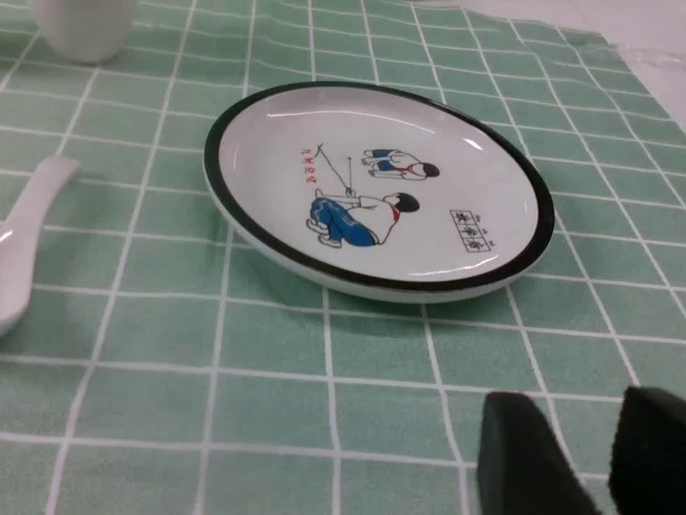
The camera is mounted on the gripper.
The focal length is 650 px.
### What's the distance to the spot at pixel 502,316 from the camera position? Report lengths in millimeters. Roughly is fine. Digits only.
322

### The spot at pixel 160,332 and the spot at pixel 313,305: distance? Report lengths in millimeters. Roughly is fine. Digits only.
71

### What's the z-distance of the white plate located at 271,142 from the camera? Report lengths in millimeters. Roughly is fine. Digits only. Write 'NOT_FOUND' for anything that's not in the picture.
383

